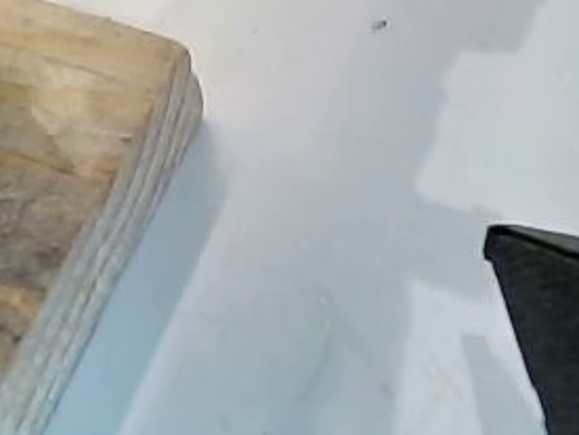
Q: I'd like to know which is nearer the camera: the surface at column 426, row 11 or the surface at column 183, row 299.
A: The surface at column 183, row 299.
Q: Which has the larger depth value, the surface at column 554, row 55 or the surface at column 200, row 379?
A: The surface at column 554, row 55.
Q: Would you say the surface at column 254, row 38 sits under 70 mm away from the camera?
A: No.
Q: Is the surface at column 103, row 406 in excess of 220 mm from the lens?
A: No.
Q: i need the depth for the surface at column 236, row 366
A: Approximately 112 mm.
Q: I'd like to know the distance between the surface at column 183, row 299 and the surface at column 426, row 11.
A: Approximately 93 mm.
